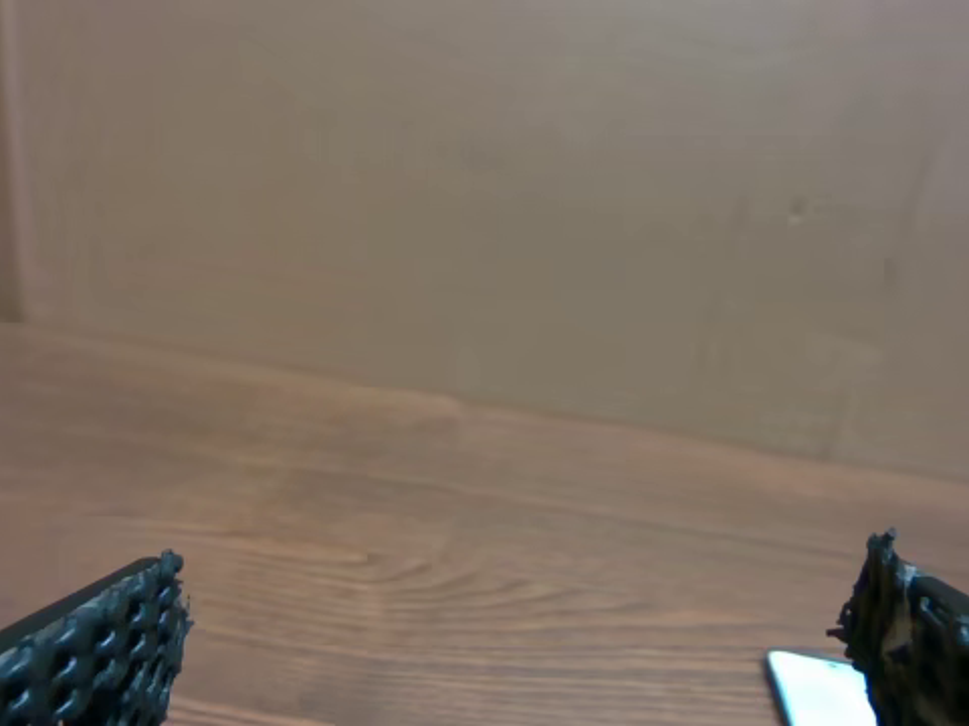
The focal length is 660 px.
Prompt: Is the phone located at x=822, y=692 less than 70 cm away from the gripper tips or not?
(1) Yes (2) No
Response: 1

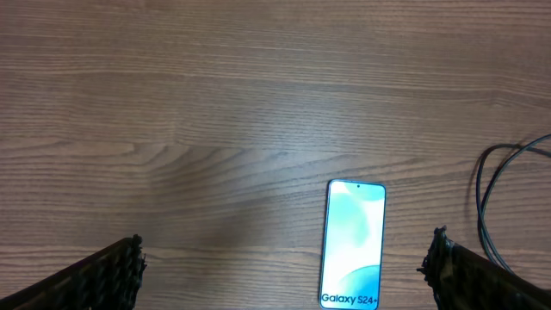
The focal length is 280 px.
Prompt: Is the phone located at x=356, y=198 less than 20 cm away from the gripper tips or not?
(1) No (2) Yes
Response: 1

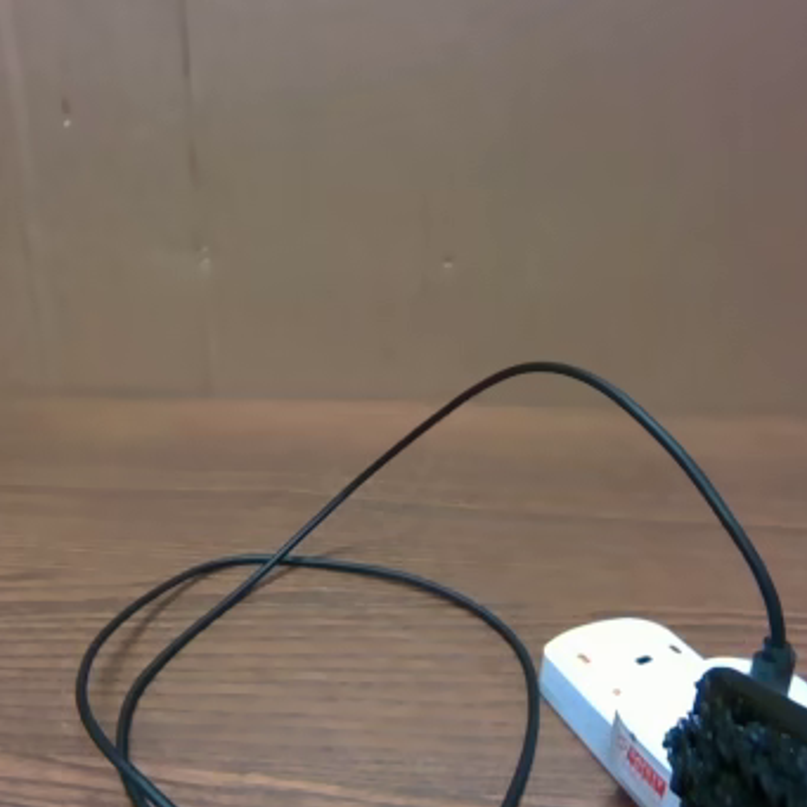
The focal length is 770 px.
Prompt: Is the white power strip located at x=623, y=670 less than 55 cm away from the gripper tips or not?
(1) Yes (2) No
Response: 1

